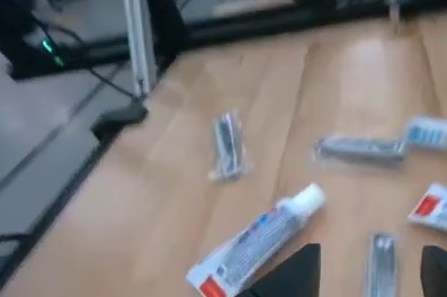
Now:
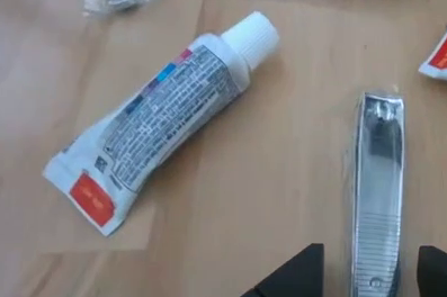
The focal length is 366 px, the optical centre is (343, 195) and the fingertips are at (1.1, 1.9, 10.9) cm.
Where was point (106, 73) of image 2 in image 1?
[220, 216]
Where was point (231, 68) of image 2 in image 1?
[297, 216]
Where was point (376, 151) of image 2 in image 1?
[381, 266]
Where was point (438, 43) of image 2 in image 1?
[420, 200]
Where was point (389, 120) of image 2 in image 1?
[387, 250]
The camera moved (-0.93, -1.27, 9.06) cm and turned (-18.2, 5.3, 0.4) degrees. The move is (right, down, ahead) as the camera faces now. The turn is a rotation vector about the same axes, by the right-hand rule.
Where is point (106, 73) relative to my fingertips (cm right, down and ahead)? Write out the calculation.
Same point in image 1: (220, 216)
Lens distortion: small
With the camera's turn undone = (220, 216) rotated by (18.2, -5.3, -0.4) degrees = (176, 97)
Shift in x = 176 - 106 = 70 px
Pixels from centre = 176 - 343 = -167 px
Depth = (focal length · move right - pixels from centre · move ahead) / shift = (366 · (-0.93) - (-167) · 9.06) / 70 = (-340.38 - (-1513.02)) / 70 = 1172.64 / 70 = 16.8 cm
Right of the camera ≈ -11.1 cm
Down from the camera ≈ -5.7 cm
Offset = (right, down, depth) - fingertips = (-11.1, -5.7, 16.8) - (1.1, 1.9, 10.9) = (-12.2, -7.6, 5.9) cm
Between the fingers? no
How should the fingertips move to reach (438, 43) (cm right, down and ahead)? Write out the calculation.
Same point in image 1: (420, 200)
Lens distortion: small
With the camera's turn undone = (420, 200) rotated by (18.2, -5.3, -0.4) degrees = (387, 81)
Shift in x = 387 - 438 = -51 px
Pixels from centre = 387 - 343 = 44 px
Depth = (focal length · move right - pixels from centre · move ahead) / shift = (366 · (-0.93) - 44 · 9.06) / (-51) = (-340.38 - 398.64) / (-51) = -739.02 / (-51) = 14.5 cm
Right of the camera = (x - centre x) · depth / focal length = (438 - 343) · 14.5 / 366 = 3.8 cm
Down from the camera = (y - centre y) · depth / focal length = (43 - 195) · 14.5 / 366 = -6.0 cm
Offset = (right, down, depth) - fingertips = (3.8, -6.0, 14.5) - (1.1, 1.9, 10.9) = (2.7, -7.9, 3.6) cm
Between the fingers? no
